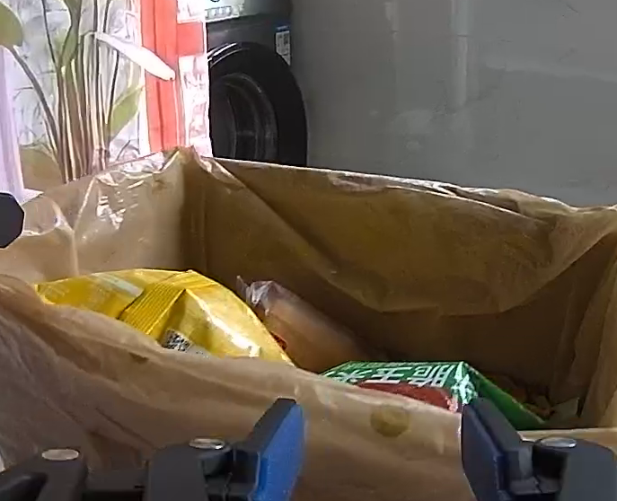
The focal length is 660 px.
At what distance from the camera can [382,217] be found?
38.0cm

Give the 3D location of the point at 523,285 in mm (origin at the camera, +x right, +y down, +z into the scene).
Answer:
(111, 18, 337)

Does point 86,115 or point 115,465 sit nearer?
point 115,465

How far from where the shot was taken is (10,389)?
0.931 feet

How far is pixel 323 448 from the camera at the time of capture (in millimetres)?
187

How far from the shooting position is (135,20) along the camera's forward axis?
29.59 inches

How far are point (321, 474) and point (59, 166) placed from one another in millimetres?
617

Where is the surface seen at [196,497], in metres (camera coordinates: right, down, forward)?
(-0.015, 0.032, 0.083)

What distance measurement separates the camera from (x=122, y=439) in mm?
244

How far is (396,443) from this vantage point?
177 millimetres

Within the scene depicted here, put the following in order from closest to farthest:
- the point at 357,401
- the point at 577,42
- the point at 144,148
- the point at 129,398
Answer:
1. the point at 357,401
2. the point at 129,398
3. the point at 144,148
4. the point at 577,42

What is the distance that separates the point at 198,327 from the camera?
278 mm

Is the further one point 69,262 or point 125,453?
point 69,262

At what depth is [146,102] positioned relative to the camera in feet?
2.626

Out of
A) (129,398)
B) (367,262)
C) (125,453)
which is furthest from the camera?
(367,262)

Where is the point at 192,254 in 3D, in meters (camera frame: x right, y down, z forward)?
(-0.077, 0.003, 0.442)

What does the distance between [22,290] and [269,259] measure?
18.9cm

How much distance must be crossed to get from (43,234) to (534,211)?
257mm

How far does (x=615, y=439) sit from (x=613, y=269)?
163 mm

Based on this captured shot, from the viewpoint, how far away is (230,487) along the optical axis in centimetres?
9.7

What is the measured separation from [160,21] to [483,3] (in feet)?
2.559

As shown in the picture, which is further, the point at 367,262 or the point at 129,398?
the point at 367,262

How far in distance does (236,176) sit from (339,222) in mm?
79
